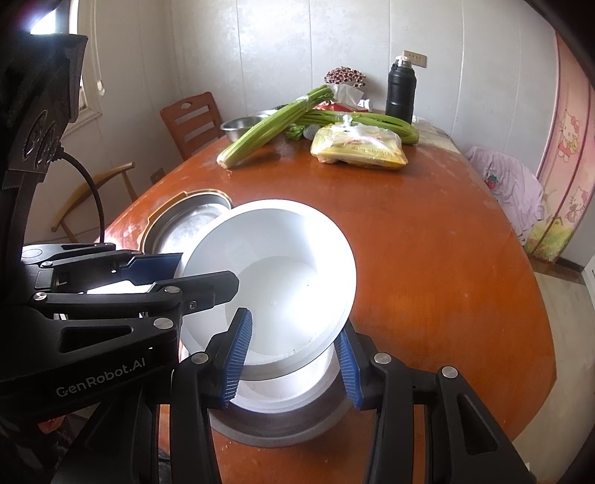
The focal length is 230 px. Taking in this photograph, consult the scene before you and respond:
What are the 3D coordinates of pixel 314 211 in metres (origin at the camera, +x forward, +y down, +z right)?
(0.134, -0.026, 0.013)

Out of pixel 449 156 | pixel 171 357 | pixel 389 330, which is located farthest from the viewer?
pixel 449 156

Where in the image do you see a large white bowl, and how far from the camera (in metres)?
[282,283], 0.162 metres

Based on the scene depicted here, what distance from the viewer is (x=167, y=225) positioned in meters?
0.310

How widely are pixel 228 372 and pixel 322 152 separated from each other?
461 mm

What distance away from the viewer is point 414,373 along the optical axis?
68 mm

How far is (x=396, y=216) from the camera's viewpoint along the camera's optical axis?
34.3cm

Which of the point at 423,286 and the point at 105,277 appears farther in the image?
the point at 423,286

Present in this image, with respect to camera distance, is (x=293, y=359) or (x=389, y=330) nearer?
(x=293, y=359)

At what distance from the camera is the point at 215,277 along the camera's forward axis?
0.381ft

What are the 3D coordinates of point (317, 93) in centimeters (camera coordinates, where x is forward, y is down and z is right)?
(53.3, -45.9, 6.7)

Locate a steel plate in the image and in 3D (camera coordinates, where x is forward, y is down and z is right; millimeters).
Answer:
[189, 227], at (304, -40, -148)

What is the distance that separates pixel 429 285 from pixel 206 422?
0.915 feet

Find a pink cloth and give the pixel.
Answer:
[513, 182]

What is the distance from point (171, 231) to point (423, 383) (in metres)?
0.342

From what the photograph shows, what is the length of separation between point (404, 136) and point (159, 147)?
51.15 inches

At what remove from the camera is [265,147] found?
0.571 metres

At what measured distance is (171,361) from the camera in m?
0.064

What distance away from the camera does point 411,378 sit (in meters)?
0.066

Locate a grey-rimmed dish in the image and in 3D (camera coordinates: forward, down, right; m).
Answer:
(275,428), at (0.126, 0.120, -0.012)

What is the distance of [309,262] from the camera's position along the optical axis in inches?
6.19
